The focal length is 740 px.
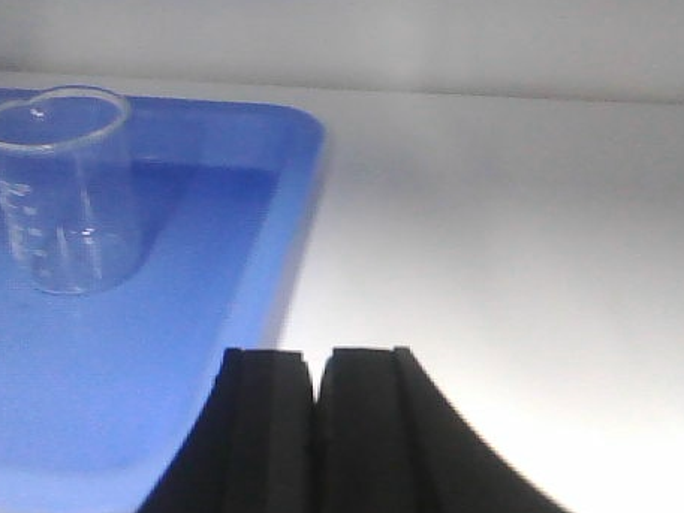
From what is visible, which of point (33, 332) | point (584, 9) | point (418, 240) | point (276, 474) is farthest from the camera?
point (584, 9)

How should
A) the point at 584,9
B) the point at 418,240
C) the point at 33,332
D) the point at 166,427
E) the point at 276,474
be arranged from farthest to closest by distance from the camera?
the point at 584,9
the point at 418,240
the point at 33,332
the point at 166,427
the point at 276,474

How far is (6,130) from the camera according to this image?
0.307 m

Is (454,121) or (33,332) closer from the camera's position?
(33,332)

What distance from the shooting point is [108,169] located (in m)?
0.311

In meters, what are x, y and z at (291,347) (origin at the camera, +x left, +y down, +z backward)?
(0.021, 0.037, -0.302)

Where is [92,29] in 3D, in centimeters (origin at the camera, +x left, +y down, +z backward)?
(17.5, -15.9, -50.5)

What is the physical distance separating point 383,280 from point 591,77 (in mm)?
248

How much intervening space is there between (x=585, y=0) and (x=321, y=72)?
17.6cm

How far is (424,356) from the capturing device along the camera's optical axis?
29.5 cm

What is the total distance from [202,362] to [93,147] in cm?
9.9

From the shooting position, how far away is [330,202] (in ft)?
1.283

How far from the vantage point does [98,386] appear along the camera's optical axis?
0.899 feet

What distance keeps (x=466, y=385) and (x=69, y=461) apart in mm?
142

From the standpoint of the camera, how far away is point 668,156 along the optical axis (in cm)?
43.9

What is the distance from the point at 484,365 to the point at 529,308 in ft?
0.143

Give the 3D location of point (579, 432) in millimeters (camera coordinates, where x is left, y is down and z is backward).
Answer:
(-82, 61, -265)

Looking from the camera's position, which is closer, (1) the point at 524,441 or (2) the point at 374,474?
(2) the point at 374,474

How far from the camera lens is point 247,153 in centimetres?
40.3

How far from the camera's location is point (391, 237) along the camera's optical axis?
36.5 cm

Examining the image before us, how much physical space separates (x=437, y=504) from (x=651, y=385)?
235mm

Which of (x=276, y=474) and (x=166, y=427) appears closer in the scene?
(x=276, y=474)

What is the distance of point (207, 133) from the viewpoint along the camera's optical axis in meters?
0.405
